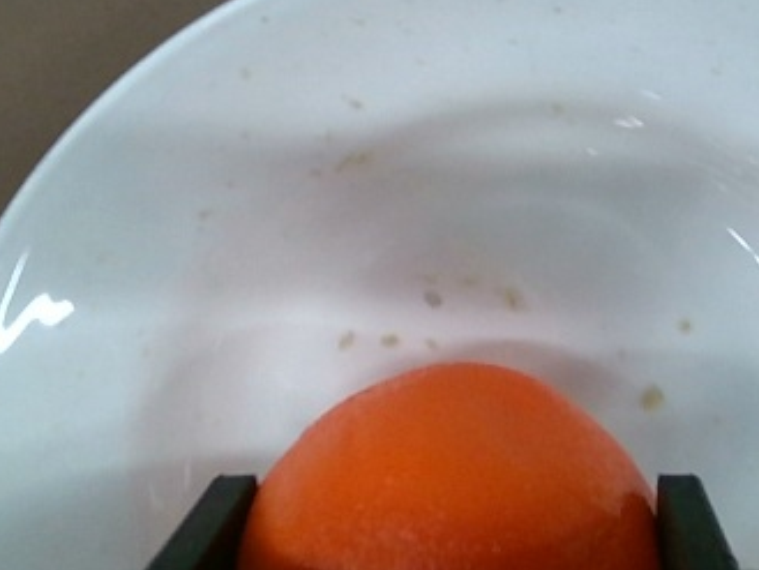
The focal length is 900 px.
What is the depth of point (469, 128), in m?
0.174
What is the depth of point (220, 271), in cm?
17.4
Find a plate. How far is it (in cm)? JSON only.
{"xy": [737, 93], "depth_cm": 17.3}
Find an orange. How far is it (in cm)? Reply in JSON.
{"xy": [451, 531], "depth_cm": 12.3}
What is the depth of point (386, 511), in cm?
12.5
